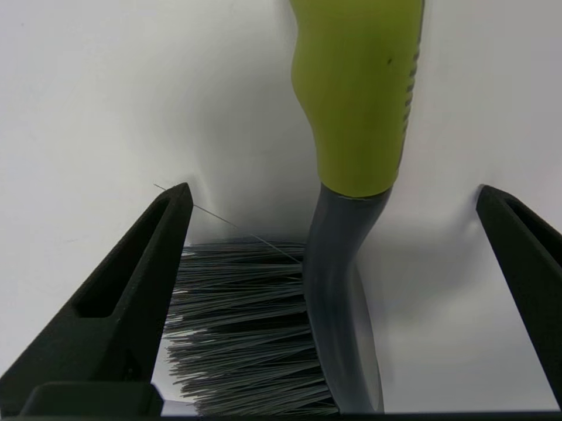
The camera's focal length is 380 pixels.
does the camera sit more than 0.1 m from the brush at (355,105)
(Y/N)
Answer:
N
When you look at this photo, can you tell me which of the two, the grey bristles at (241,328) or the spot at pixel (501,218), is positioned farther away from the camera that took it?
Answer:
That would be the grey bristles at (241,328).
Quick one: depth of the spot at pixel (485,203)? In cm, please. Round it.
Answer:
That's 11 cm.
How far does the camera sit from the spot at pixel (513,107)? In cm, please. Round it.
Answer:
It's 10 cm away.
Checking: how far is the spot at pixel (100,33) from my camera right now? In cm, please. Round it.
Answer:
Estimated at 11 cm.
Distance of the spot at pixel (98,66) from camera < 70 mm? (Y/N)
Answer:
N
